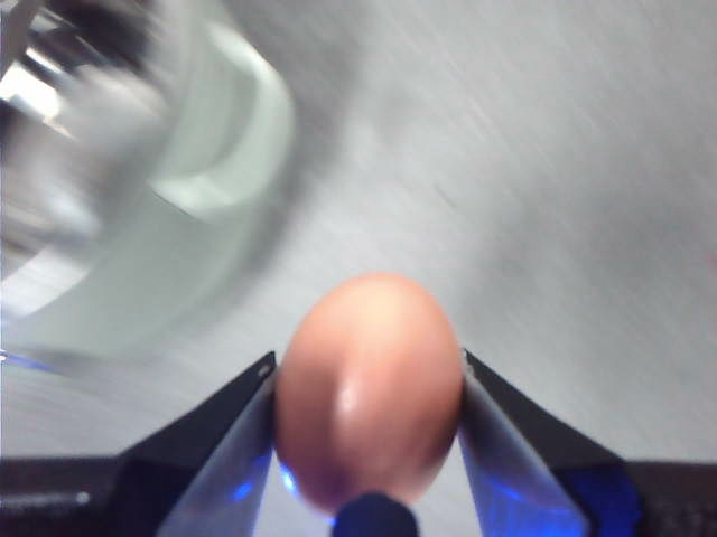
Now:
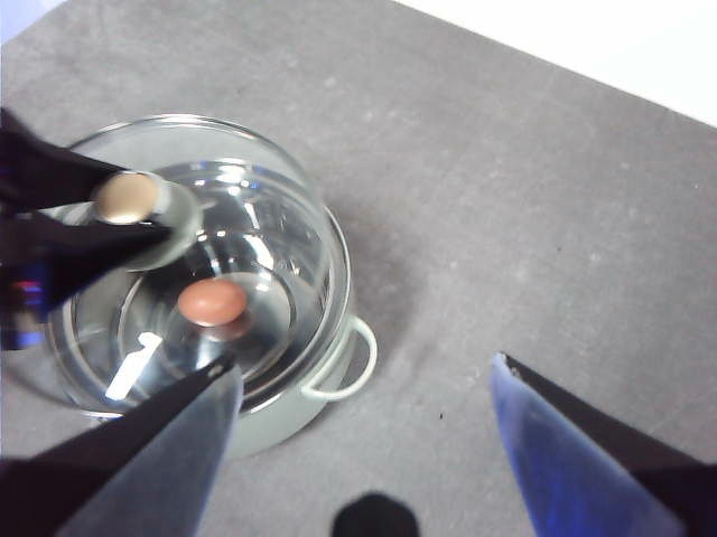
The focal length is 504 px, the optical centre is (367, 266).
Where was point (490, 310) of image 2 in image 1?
[486, 22]
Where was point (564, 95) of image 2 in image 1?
out of view
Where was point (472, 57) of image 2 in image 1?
out of view
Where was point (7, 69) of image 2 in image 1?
out of view
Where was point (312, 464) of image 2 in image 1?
[280, 316]
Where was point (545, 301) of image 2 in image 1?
out of view
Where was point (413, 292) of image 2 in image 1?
[363, 34]
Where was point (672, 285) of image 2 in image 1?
out of view
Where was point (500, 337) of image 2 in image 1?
[510, 57]
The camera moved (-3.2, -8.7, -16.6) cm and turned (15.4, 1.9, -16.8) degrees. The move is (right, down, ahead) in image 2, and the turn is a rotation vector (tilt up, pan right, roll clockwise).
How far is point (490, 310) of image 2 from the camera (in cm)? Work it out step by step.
In image 1: (486, 22)
Lens distortion: small
Without the rotation = (486, 22) rotated by (-15.4, -1.9, 16.8) degrees = (501, 210)
Disparity in y = 210 - 310 = -100 px
Pixels from centre = 210 - 266 = -56 px
Depth = (focal length * move down - pixels from centre * move ahead) / disparity = (504 * (-8.7) - (-56) * (-16.6)) / (-100) = (-4384.8 - 929.6) / (-100) = -5314.4 / (-100) = 53.1 cm
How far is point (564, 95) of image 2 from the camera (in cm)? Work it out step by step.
In image 1: out of view, so can't triangulate
Depth by eye ~ 68.3 cm
